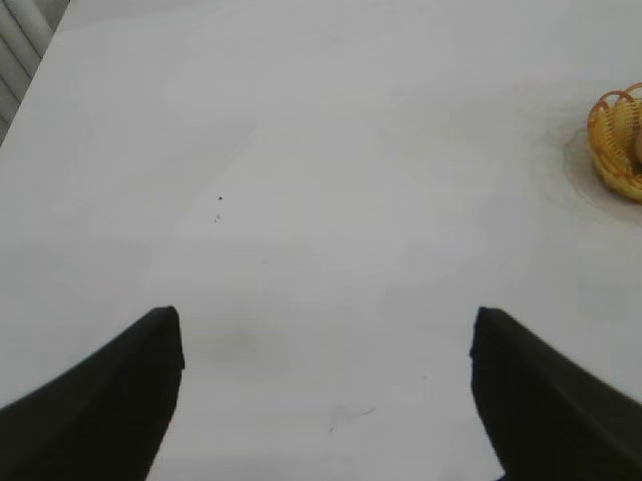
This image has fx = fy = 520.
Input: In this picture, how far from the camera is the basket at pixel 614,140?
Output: 41.9 centimeters.
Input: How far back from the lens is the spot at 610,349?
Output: 35.5 centimeters.
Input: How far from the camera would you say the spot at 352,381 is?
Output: 34.0 centimeters.
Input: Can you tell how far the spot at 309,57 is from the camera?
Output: 53.0 centimeters.
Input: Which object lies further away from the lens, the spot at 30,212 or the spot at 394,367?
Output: The spot at 30,212.
